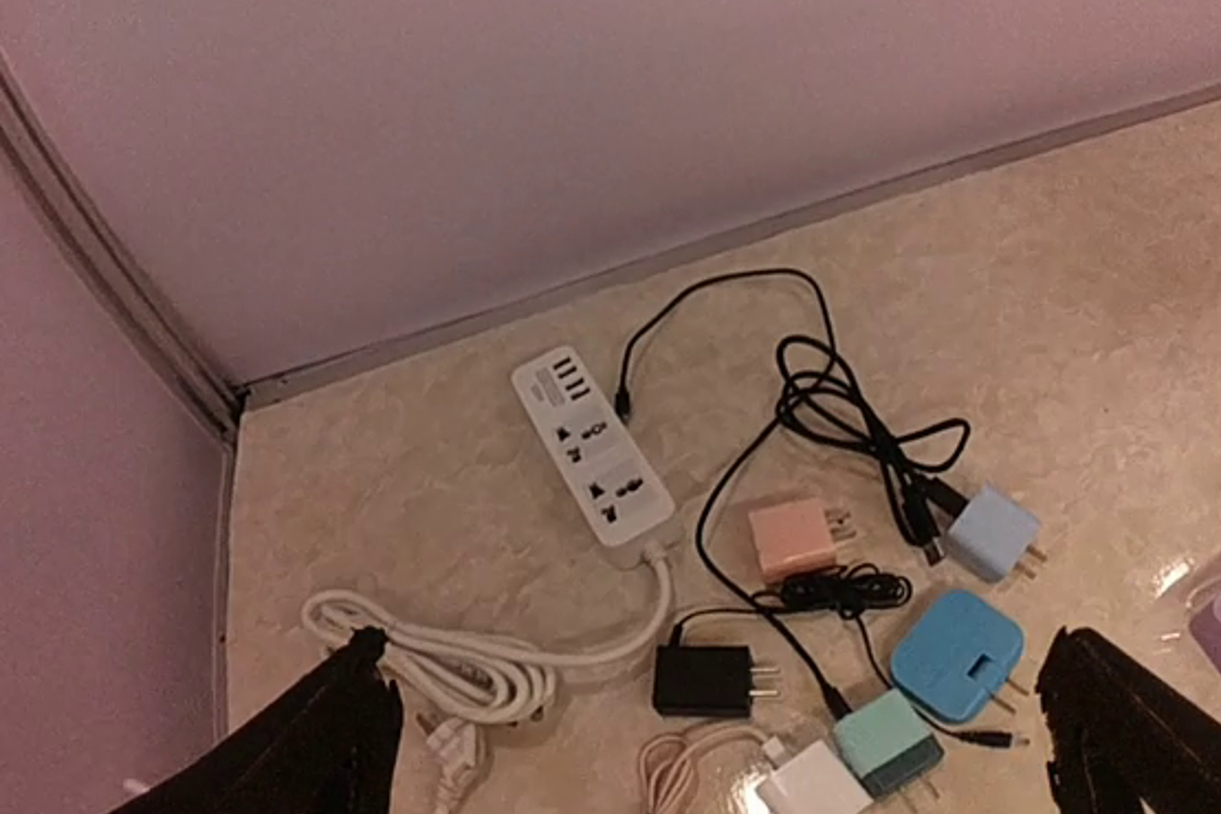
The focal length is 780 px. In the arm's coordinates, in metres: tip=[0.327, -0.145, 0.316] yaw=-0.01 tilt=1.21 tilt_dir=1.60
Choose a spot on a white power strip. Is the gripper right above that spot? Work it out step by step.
White power strip: at (597, 476)
Where the gripper would land: below the picture
Error right in the picture: about -0.099 m
Error up in the picture: about 0.208 m
Picture right, in the arm's axes = (cos(yaw), sin(yaw)) = (cos(-0.01), sin(-0.01)) = (1.000, -0.010)
Picture up, in the arm's axes = (-sin(yaw), cos(yaw)) = (0.010, 1.000)
Move = error right * picture right + error up * picture up = -0.099 * (1.000, -0.010) + 0.208 * (0.010, 1.000) = (-0.097, 0.209) m
Target = tip + move = (0.327, -0.145) + (-0.097, 0.209) = (0.230, 0.064) m
Distance to move = sqrt((-0.097)^2 + 0.209^2) = 0.230 m
Lined up (within 0.02 m)? 0.230 >= 0.02, so no
